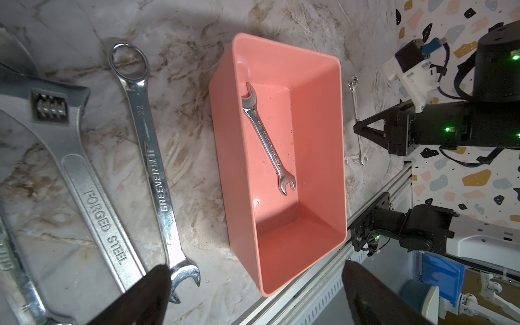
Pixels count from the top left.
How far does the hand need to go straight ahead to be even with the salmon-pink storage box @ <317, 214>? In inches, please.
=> 6.6 inches
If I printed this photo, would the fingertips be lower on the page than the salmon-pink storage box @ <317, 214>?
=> yes
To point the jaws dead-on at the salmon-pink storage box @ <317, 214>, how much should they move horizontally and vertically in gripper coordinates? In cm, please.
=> 9.8 centimeters right, 10.7 centimeters down
